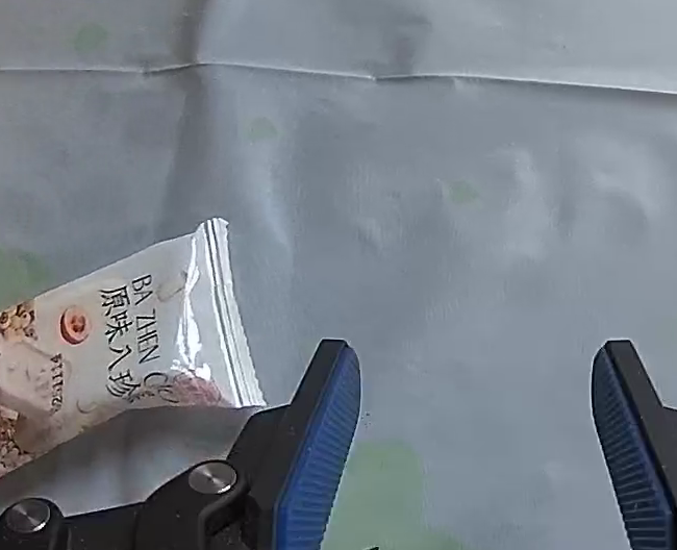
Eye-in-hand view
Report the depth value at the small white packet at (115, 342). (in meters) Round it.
0.15 m
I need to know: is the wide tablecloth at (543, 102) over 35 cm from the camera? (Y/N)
N
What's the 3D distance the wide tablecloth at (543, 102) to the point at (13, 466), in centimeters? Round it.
18 cm
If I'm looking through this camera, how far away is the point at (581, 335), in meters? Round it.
0.15 m
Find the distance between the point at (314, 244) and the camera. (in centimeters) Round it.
17 cm
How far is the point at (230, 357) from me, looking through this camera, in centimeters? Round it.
16 cm
